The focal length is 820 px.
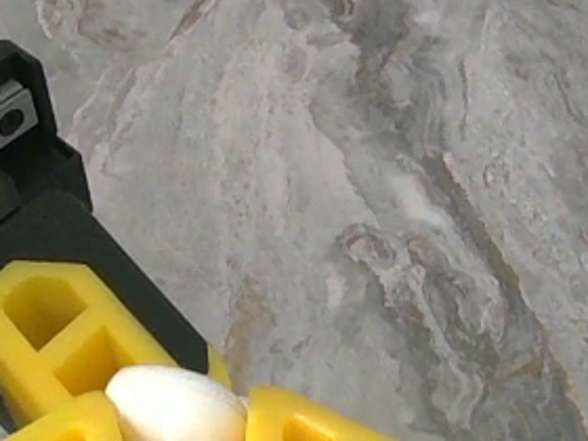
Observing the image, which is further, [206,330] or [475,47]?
[475,47]

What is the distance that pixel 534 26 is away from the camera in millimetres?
484

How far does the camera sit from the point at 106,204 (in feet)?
1.348

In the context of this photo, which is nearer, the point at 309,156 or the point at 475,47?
the point at 309,156

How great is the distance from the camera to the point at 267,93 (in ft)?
1.494

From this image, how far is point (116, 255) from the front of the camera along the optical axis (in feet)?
0.431

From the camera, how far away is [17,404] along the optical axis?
126 millimetres

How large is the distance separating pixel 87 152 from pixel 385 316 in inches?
7.01

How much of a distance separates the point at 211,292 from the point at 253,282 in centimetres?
2.0

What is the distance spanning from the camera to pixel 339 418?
3.44 inches

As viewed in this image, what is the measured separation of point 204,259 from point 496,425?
143mm

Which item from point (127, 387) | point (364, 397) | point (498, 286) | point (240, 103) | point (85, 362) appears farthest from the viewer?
point (240, 103)

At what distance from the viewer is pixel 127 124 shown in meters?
0.443

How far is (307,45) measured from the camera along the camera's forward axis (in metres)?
0.478

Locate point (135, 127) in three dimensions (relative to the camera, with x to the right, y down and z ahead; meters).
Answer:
(-0.087, -0.051, 0.442)

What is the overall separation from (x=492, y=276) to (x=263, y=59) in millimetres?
178

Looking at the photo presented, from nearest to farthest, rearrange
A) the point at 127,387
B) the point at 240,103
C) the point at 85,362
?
the point at 127,387
the point at 85,362
the point at 240,103

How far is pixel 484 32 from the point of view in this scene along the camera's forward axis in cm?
48.2

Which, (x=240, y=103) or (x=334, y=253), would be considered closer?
(x=334, y=253)

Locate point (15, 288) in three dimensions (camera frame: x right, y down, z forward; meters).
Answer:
(-0.043, 0.011, 0.123)

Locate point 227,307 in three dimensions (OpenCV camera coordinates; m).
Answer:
(-0.031, 0.039, 0.377)

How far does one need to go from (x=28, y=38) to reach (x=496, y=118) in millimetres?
278

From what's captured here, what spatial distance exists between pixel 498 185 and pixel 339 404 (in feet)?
0.457
